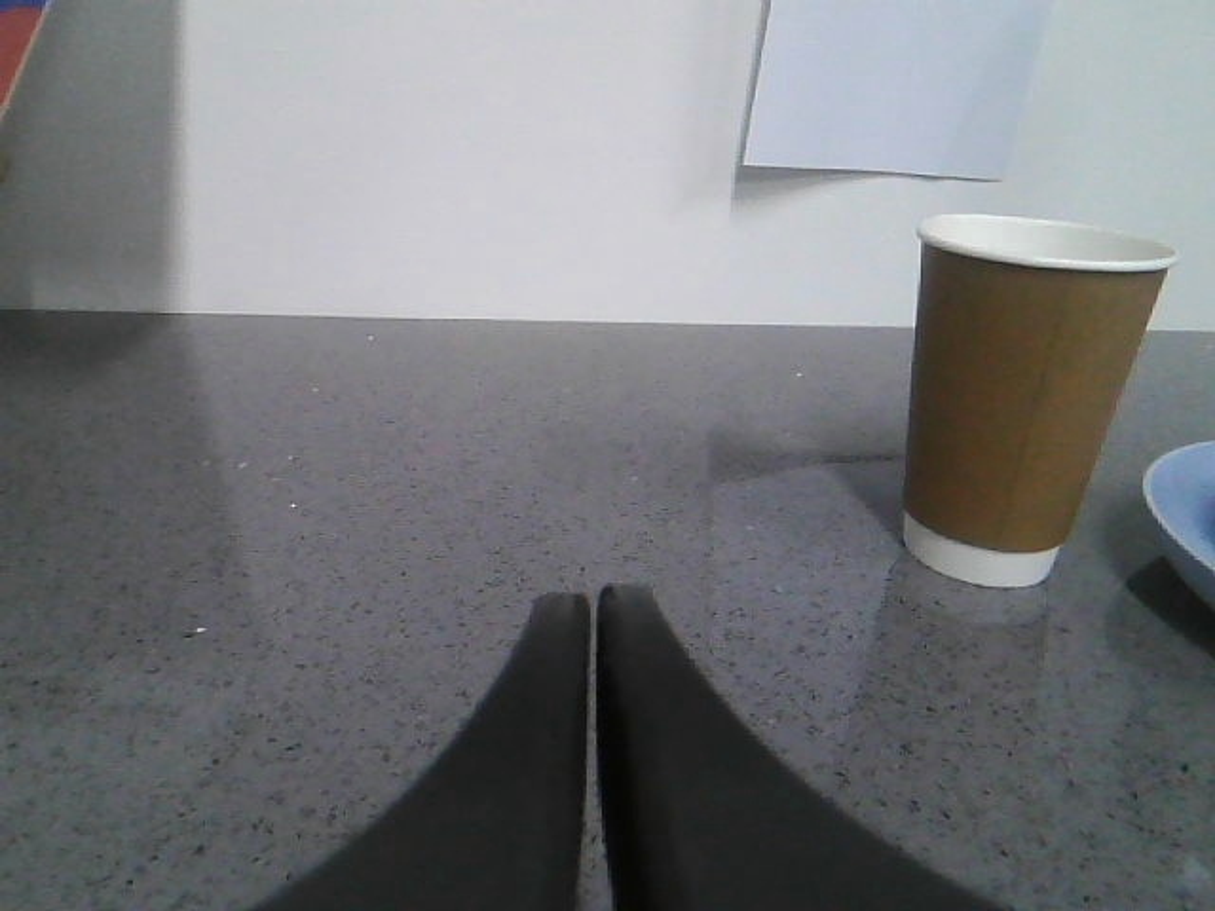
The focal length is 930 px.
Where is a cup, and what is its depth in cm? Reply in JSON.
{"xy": [1035, 308], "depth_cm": 31.7}
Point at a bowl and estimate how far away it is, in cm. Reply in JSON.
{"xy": [1179, 483], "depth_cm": 38.8}
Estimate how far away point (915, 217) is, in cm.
69.4
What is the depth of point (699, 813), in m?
0.07
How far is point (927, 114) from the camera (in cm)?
66.1
